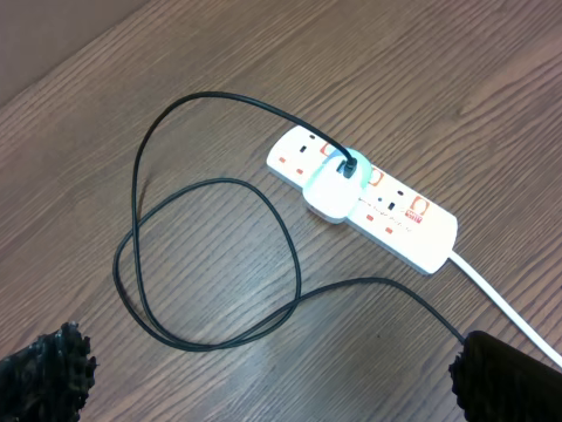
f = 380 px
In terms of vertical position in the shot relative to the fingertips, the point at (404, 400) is further down.
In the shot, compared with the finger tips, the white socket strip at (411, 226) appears higher.
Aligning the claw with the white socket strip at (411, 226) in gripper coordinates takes 13 cm to the right and 10 cm down.
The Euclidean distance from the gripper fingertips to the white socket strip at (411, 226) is 31 cm.
